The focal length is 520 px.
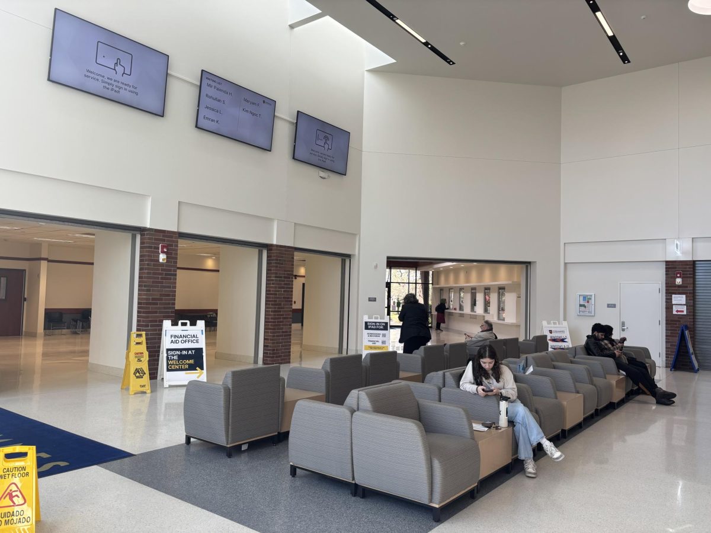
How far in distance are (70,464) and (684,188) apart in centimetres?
1297

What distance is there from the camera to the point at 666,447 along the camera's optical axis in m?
5.42

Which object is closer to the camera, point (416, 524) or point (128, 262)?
point (416, 524)

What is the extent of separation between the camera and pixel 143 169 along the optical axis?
8.05 metres

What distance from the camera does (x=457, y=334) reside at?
74.3 ft

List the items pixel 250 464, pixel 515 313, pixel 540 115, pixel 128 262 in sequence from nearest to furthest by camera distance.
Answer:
pixel 250 464, pixel 128 262, pixel 540 115, pixel 515 313

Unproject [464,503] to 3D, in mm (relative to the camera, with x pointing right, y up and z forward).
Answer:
(798, -1737, 3820)

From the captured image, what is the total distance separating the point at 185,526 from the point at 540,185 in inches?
486

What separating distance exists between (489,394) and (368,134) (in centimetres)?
912

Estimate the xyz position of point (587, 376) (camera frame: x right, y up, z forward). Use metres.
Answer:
(3.01, -1.43, 6.75)

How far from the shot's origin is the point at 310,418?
4098 millimetres

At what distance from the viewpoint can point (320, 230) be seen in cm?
1158

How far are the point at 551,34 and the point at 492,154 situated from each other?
3367 mm

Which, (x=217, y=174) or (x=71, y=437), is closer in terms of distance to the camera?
(x=71, y=437)

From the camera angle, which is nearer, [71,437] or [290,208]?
[71,437]

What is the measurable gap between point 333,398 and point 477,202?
8474 mm

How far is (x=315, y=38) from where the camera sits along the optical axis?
11.3 m

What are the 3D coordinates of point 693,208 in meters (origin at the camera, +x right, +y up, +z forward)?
(7.68, 1.31, 11.82)

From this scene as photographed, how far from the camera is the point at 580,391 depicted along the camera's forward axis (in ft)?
20.6

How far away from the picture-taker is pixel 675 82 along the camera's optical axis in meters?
12.1

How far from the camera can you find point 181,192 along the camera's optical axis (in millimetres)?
8633

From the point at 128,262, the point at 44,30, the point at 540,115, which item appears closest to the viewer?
the point at 44,30

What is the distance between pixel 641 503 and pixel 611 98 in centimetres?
1160
